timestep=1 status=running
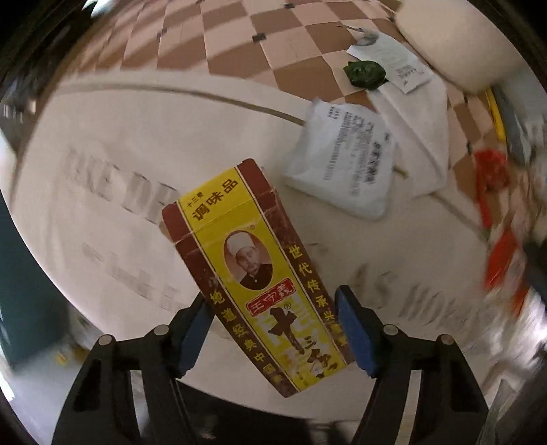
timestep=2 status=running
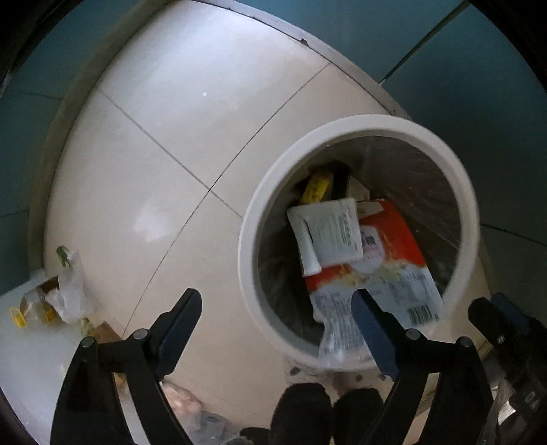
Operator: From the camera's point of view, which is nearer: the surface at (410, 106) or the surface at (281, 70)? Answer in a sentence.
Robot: That's the surface at (410, 106).
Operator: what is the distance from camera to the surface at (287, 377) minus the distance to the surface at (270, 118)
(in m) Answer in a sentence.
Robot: The surface at (287, 377) is 0.088 meters farther back.
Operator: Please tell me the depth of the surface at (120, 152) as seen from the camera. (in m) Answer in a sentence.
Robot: I'd estimate 0.394 meters.
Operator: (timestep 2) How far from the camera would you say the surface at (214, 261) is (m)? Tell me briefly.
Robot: Approximately 0.423 meters.
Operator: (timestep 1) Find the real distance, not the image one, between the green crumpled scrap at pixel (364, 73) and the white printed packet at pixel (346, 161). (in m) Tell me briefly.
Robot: Roughly 0.086 meters in a straight line.
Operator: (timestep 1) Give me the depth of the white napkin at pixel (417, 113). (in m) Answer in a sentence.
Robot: The white napkin at pixel (417, 113) sits about 0.127 meters away.
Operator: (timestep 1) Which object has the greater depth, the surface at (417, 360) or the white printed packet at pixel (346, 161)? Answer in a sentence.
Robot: My answer is the white printed packet at pixel (346, 161).
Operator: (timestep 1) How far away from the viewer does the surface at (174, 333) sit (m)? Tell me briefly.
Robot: Somewhere near 0.070 meters.
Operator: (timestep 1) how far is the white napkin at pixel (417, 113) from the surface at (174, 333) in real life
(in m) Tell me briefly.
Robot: 0.226 meters
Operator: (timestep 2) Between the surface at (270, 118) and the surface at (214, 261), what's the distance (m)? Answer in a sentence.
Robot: That's roughly 0.314 meters.
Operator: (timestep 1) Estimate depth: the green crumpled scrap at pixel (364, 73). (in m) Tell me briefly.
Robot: 0.123 meters from the camera.
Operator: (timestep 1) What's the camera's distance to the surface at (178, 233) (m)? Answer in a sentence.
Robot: I'd say 0.088 meters.
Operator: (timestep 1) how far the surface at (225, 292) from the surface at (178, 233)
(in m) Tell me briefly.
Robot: 0.035 meters
